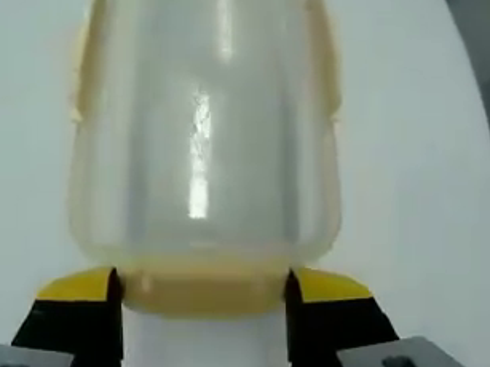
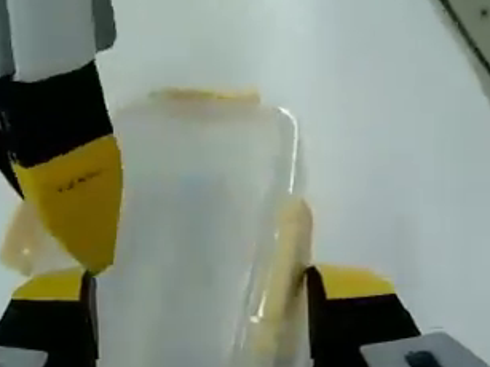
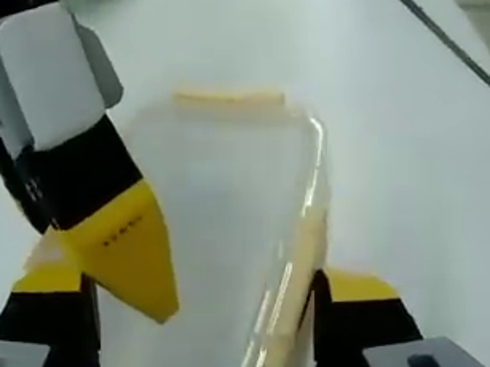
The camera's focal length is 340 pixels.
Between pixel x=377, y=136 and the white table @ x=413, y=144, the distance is 28 millimeters.
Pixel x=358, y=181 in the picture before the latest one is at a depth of 216 millimeters.
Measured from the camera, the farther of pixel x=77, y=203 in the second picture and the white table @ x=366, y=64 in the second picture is the white table @ x=366, y=64 in the second picture.
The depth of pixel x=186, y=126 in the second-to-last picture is 262 millimeters.
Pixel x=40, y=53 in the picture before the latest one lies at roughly 56 millimeters from the camera.
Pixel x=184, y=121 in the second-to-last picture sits 264 millimeters from the camera.
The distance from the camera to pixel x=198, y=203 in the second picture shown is 226 millimeters.
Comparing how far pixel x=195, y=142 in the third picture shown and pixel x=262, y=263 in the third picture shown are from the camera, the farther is pixel x=195, y=142 in the third picture shown.
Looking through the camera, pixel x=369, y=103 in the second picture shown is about 244 millimeters away.
